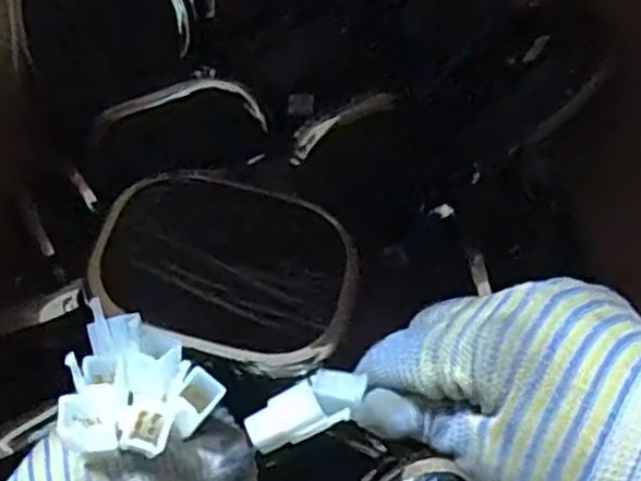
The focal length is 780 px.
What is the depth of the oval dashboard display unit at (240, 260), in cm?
43.3
